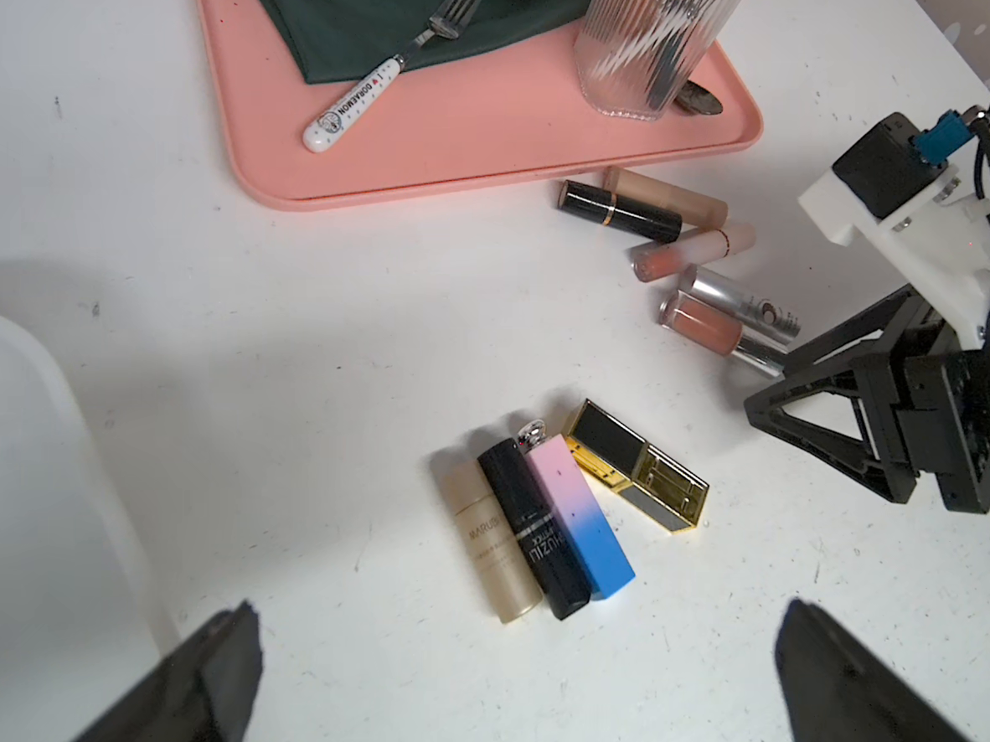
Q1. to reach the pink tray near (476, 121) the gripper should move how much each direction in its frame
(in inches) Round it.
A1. 1 left, 1 up and 13 forward

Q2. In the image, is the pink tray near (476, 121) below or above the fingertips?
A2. above

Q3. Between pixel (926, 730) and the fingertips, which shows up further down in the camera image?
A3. pixel (926, 730)

